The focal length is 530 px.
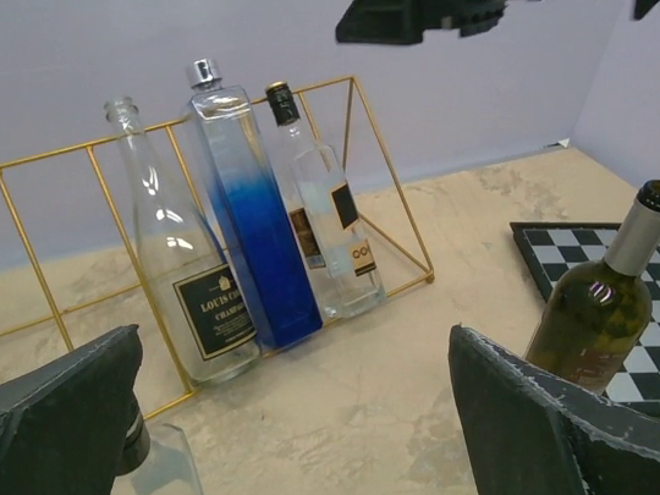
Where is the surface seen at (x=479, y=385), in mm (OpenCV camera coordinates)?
(34, 32, 120)

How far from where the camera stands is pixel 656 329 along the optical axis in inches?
24.68

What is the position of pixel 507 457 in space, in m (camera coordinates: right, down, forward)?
(0.035, 0.041, 0.103)

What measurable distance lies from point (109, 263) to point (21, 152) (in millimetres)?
172

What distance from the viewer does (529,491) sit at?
9.3 centimetres

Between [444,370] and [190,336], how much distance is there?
0.931ft

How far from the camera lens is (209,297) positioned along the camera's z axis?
1.644ft

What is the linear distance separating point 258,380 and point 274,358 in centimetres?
3.3

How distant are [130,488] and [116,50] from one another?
0.519 meters

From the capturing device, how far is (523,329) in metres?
0.643

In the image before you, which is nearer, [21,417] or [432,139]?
[21,417]

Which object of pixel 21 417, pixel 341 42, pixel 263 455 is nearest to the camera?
pixel 21 417

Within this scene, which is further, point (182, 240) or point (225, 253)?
point (225, 253)

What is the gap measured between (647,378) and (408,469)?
0.947 feet

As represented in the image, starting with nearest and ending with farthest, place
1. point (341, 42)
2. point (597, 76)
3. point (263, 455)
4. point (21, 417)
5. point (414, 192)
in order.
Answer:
point (21, 417)
point (341, 42)
point (263, 455)
point (414, 192)
point (597, 76)

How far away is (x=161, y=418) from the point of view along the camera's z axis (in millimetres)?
526

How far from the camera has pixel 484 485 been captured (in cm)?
11.7

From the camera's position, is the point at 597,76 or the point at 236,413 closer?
the point at 236,413

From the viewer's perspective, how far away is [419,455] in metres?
0.513

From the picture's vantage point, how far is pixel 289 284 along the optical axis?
22.44 inches

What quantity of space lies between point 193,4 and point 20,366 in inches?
17.92

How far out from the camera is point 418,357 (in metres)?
0.604

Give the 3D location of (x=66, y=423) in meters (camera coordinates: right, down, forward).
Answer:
(-0.052, 0.035, 0.102)
